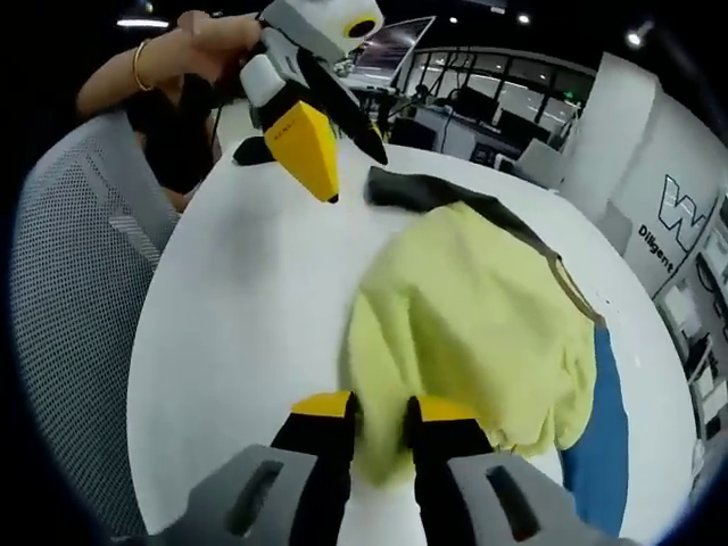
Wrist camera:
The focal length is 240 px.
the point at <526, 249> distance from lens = 10.9 inches.
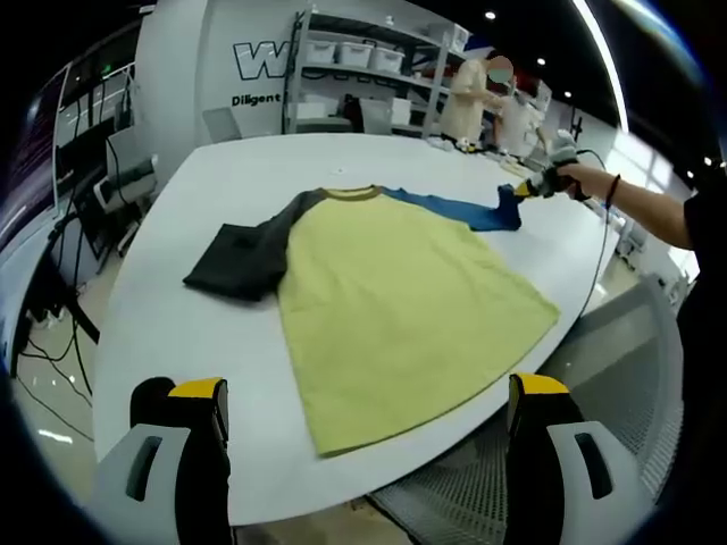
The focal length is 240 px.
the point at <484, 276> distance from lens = 13.1 inches.
